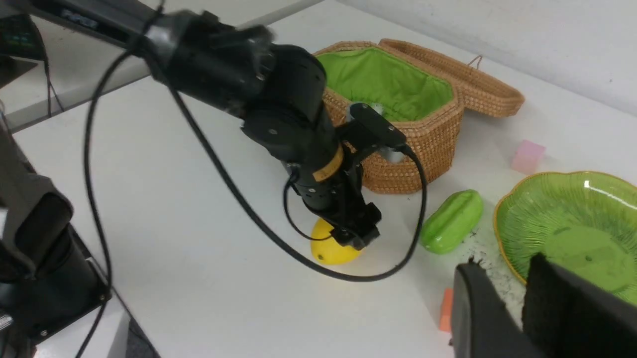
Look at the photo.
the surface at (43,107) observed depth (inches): 36
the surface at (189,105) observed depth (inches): 35
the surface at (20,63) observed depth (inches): 37
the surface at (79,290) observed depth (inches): 21
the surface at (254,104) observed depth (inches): 14
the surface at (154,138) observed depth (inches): 32
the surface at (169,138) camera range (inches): 32
